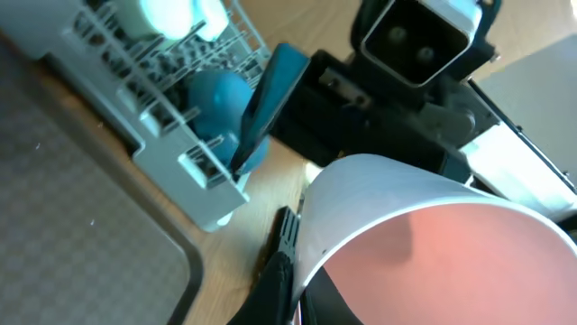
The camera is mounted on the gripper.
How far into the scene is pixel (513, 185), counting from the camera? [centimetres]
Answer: 30.4
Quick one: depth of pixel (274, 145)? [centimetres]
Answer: 81.9
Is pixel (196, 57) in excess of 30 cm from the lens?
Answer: Yes
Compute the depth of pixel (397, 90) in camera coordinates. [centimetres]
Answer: 18.0
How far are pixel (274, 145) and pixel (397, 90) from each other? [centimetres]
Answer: 64.9
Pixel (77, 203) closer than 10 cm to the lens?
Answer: No
